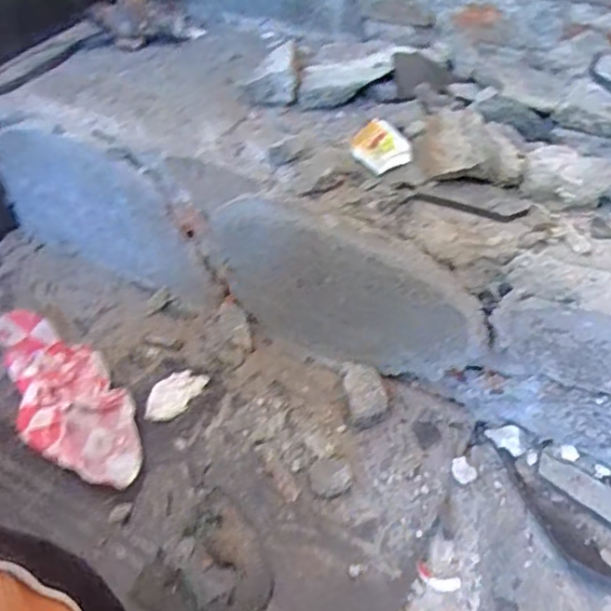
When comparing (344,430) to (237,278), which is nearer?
(344,430)

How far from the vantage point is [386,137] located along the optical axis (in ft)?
1.666

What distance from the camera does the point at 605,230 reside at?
0.447 m

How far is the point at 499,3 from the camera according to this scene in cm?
58.9

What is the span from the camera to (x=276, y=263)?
538 millimetres

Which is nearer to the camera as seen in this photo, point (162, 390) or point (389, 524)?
point (389, 524)

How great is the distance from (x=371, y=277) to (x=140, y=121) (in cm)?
27.0

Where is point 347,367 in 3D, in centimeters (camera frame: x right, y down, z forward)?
(3.9, 5.7, 55.4)

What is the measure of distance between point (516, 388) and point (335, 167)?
232 mm

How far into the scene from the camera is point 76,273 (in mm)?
690

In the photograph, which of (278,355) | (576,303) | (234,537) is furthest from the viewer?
(278,355)

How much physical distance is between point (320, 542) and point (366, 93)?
402 mm

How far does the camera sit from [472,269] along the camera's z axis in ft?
1.502

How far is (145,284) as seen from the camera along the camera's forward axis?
0.664 metres

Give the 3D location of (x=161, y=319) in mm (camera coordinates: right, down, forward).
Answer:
(-150, 14, 630)

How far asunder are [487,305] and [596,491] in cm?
17.1

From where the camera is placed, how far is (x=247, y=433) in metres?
0.535

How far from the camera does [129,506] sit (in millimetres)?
484

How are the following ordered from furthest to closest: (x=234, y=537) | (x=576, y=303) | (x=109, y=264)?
(x=109, y=264)
(x=234, y=537)
(x=576, y=303)

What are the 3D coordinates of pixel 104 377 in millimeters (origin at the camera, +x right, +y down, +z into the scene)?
(-187, 67, 565)

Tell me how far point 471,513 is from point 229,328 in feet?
0.924

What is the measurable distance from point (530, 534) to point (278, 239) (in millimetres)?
310
